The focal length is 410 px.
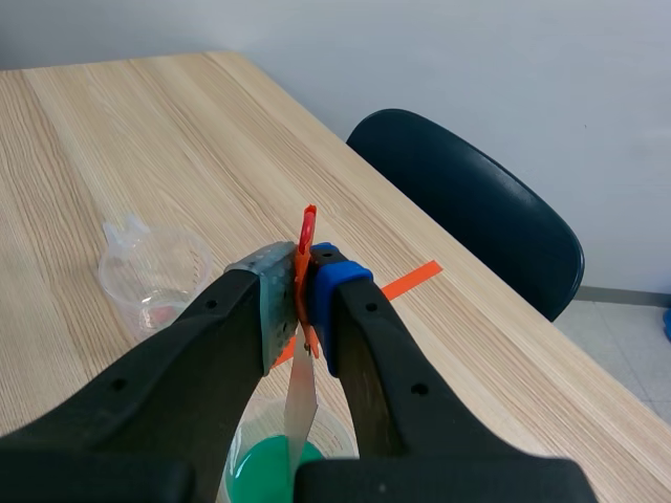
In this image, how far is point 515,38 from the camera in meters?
0.860

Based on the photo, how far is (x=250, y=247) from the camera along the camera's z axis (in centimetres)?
50.3

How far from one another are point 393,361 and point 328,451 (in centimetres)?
32.4

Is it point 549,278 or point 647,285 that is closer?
point 549,278

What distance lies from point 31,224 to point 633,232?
1.536m

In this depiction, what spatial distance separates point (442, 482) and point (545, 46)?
1.044 metres

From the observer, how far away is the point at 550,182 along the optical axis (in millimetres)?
1144

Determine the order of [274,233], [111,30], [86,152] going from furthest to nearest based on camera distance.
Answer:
[111,30]
[86,152]
[274,233]

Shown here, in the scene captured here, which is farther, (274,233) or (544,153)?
(544,153)

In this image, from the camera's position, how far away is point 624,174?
3.708ft

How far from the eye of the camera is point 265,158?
2.061 ft

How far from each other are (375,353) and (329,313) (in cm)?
3.1

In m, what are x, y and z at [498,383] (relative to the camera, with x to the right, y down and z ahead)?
(0.169, 0.144, 0.439)

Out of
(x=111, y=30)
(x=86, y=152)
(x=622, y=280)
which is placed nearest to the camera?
(x=86, y=152)

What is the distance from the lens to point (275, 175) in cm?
60.6

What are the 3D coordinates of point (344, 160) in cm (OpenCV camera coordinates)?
(0.4, -14.3, 66.7)

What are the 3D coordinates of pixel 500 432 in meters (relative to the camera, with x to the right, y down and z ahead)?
(0.156, 0.180, 0.400)

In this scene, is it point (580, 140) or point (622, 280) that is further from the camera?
point (622, 280)

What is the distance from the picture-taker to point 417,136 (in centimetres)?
65.5

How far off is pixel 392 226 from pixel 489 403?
0.260 meters

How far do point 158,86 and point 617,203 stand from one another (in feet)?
4.101

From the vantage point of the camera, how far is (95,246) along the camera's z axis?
457mm

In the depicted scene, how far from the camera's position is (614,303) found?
1583 mm
